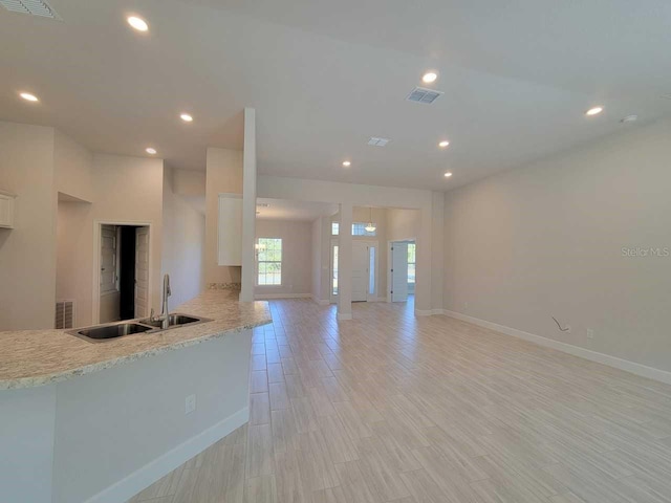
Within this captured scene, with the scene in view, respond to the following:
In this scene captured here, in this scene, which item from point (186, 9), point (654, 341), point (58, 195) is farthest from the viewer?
point (58, 195)

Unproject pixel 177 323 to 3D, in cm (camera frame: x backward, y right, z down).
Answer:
(-235, -130, 59)

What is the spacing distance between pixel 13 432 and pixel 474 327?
254 inches

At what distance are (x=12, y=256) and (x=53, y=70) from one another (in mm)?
2781

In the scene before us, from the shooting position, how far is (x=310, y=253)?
34.6 feet

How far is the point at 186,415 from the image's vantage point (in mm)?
2016

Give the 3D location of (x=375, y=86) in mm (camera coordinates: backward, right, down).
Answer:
(-2877, 407, -1666)

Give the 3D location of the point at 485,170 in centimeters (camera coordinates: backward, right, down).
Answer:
(-555, 293, -158)

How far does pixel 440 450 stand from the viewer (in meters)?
2.14

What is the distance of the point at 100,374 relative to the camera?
1563mm

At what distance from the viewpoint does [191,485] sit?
1784mm

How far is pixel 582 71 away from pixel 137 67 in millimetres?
4030

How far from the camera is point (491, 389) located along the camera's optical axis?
3129 millimetres

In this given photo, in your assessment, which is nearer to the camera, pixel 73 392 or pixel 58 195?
pixel 73 392

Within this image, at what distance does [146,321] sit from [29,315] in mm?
3310

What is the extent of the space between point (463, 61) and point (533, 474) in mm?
3180

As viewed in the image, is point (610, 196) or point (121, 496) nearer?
point (121, 496)

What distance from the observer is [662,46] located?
2.27 m

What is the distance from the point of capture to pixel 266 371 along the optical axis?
3633 millimetres

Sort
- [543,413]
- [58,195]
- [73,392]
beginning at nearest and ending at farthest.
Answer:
1. [73,392]
2. [543,413]
3. [58,195]

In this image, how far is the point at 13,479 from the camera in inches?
49.3

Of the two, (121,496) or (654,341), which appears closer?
(121,496)

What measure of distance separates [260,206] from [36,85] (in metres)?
4.80
